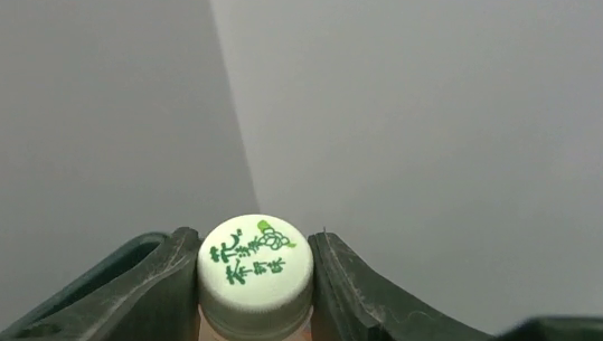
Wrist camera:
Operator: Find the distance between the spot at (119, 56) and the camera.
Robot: Approximately 42 cm.
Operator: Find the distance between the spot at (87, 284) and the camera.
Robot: Approximately 36 cm.
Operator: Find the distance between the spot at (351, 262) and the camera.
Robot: Approximately 11 cm.
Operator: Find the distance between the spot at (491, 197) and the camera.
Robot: Approximately 40 cm.
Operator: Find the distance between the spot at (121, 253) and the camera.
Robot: Approximately 39 cm.
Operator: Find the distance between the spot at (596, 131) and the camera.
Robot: Approximately 32 cm.
